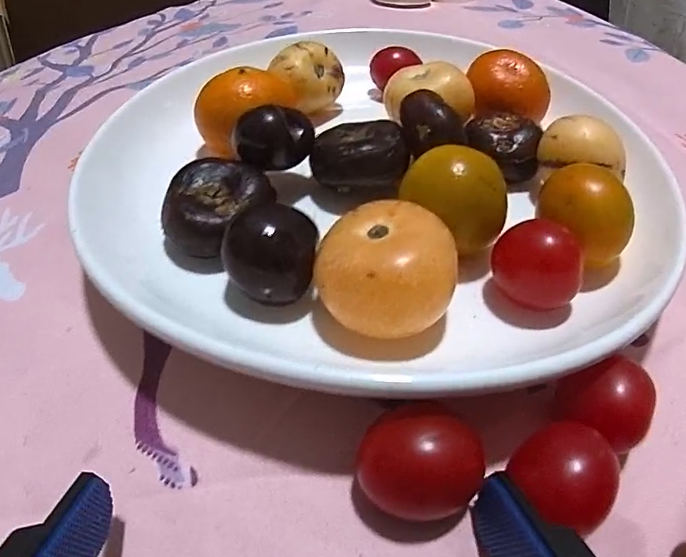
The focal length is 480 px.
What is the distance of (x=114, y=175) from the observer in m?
0.188

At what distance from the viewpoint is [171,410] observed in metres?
0.137

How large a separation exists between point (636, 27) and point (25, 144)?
6.076 ft

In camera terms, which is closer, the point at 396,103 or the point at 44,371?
the point at 44,371

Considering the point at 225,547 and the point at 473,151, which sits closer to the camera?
the point at 225,547

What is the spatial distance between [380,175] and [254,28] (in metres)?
0.332

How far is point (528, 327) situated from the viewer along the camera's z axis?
0.147 metres

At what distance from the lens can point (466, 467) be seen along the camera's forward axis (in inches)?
4.00

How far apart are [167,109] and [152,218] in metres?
0.081

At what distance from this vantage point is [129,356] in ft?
0.498

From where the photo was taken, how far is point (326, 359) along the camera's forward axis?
0.445 ft

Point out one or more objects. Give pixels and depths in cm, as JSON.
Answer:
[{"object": "white plate", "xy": [113, 272], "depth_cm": 13.4}]

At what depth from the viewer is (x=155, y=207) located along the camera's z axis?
0.628ft

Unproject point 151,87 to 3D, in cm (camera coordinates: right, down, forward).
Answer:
(-9.7, -10.5, 22.8)

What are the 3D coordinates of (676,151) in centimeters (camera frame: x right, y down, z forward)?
(22.1, -9.2, 25.6)

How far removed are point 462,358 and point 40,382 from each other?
0.143 metres

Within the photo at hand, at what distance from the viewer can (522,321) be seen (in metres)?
0.149

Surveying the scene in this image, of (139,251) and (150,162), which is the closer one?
(139,251)
